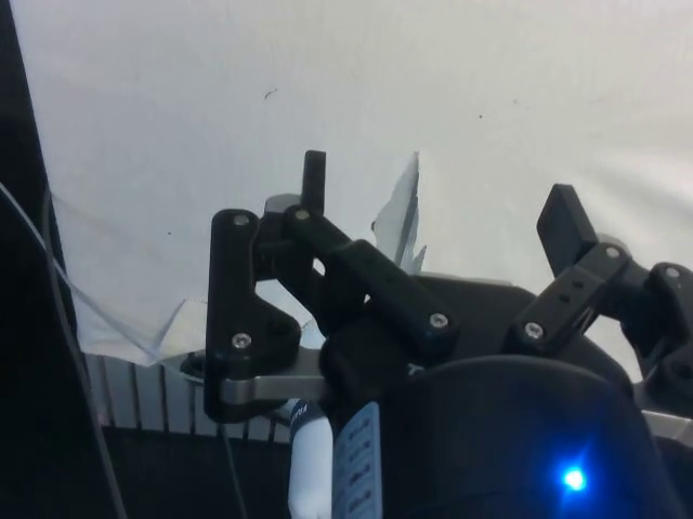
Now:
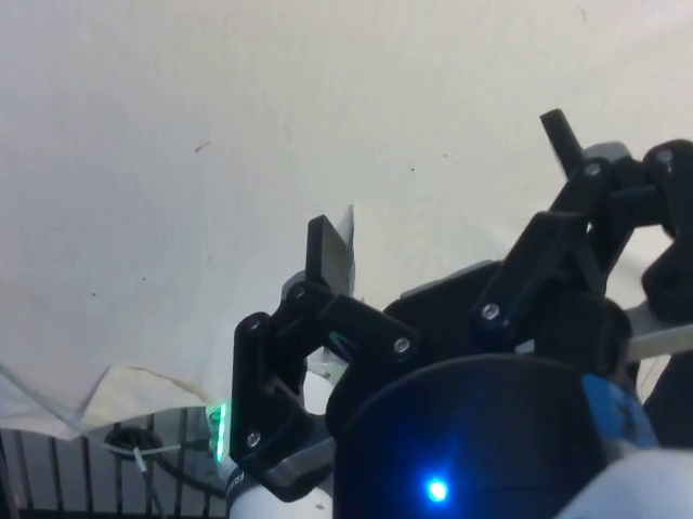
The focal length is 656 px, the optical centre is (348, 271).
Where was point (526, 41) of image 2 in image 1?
out of view
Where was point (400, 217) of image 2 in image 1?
[466, 166]
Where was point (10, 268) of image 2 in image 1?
[93, 206]
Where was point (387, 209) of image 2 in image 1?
[453, 157]
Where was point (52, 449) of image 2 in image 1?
[132, 374]
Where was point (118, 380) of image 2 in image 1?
[191, 313]
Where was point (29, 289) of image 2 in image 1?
[110, 226]
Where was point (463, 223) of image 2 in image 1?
[532, 172]
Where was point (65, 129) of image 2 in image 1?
[142, 74]
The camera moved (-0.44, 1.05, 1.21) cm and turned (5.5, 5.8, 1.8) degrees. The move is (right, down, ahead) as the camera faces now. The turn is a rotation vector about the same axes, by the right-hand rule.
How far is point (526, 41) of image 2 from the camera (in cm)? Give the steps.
Same point in image 1: out of view, so can't triangulate
Depth ≈ 56.8 cm
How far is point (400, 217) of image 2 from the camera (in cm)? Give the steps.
Same point in image 1: (466, 166)
Lens distortion: small
Without the rotation = (466, 166) rotated by (-5.5, -5.8, -1.8) degrees = (395, 228)
Parallax in y = 228 − 217 = 11 px
Pixels from centre = 228 − 271 = -43 px
Depth = (focal length × move down − pixels from centre × move ahead) ÷ parallax = (656 × 1.05 − (-43) × 1.21) ÷ 11 = (688.8 − (-52.03)) ÷ 11 = 740.83 ÷ 11 = 67.3 cm
